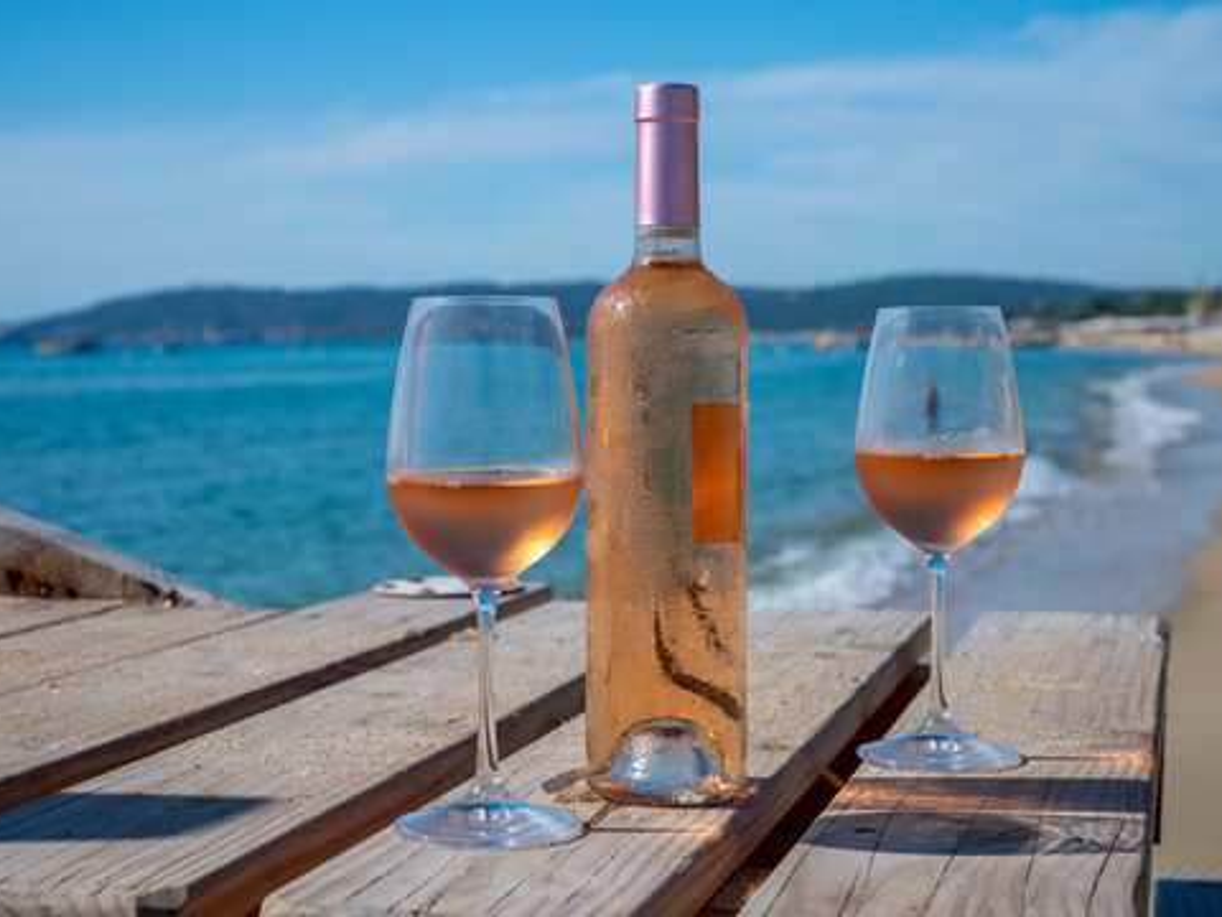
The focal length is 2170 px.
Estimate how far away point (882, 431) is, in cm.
109.1
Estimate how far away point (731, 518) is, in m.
0.934
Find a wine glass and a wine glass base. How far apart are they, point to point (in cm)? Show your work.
Wine glass: at (487, 500), depth ~ 92.1 cm
Wine glass base: at (490, 826), depth ~ 89.6 cm
Gap in the image plane ~ 13.4 cm
Depth gap = 92.1 - 89.6 = 2.5 cm
Distance = sqrt(gap in the image plane**2 + depth gap**2) = sqrt(13.4**2 + 2.5**2) = 13.6 cm
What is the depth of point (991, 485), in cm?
109.7
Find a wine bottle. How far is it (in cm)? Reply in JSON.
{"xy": [668, 492], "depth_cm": 93.1}
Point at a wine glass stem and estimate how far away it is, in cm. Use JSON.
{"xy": [487, 696], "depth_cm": 90.9}
